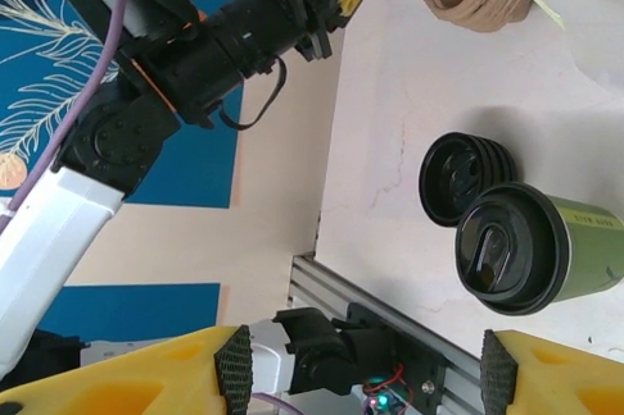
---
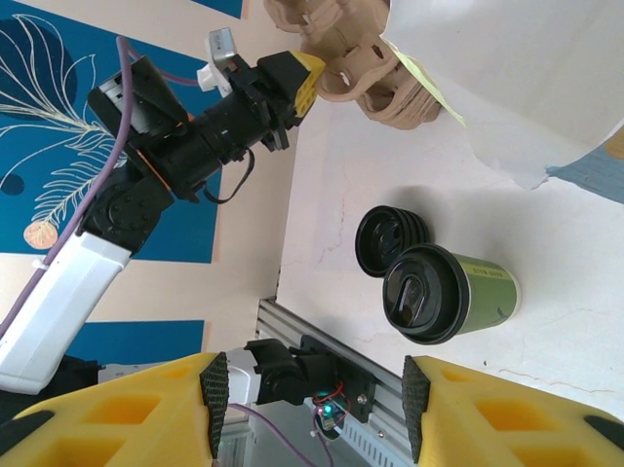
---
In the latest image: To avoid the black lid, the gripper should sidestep left.
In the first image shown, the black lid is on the right.
